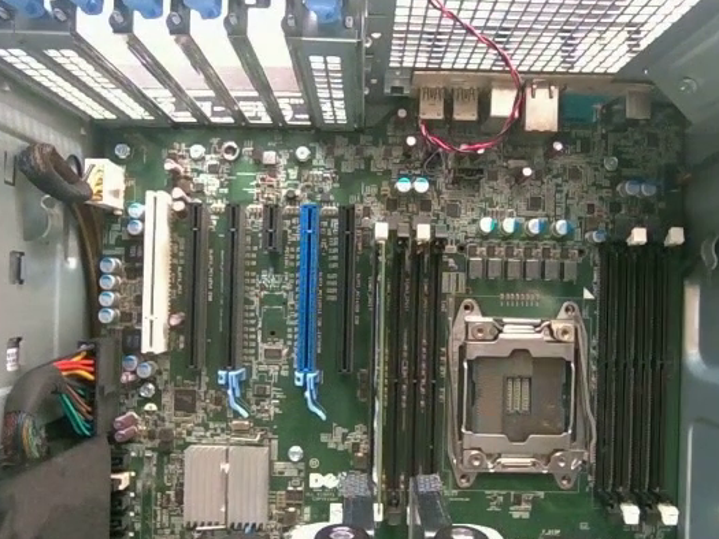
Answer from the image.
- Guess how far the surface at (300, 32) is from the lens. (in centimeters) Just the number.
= 19.4
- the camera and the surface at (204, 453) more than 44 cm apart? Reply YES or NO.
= NO
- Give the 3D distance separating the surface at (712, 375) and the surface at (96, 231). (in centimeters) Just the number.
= 33.6
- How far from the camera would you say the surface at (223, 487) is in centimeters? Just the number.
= 28.5
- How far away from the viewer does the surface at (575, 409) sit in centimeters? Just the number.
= 29.2
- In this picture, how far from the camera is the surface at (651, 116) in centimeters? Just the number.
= 30.3
